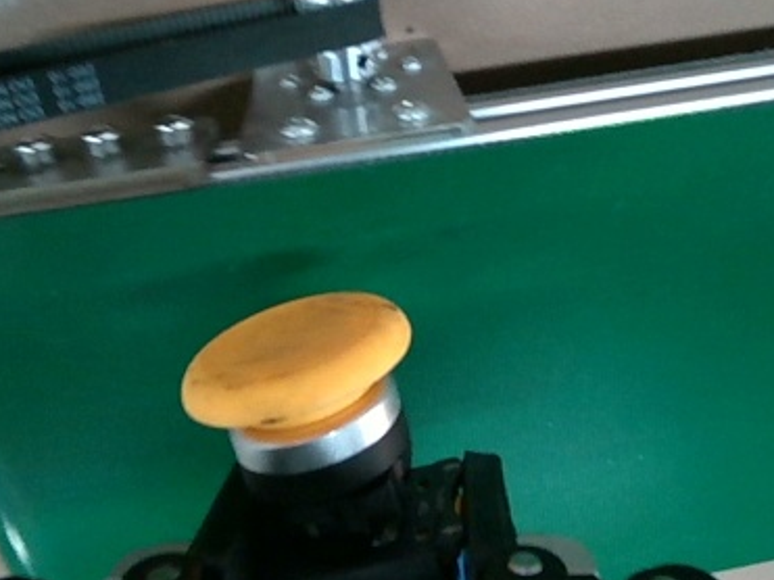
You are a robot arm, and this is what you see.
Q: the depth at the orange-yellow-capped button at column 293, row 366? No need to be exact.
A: 0.13 metres or so.
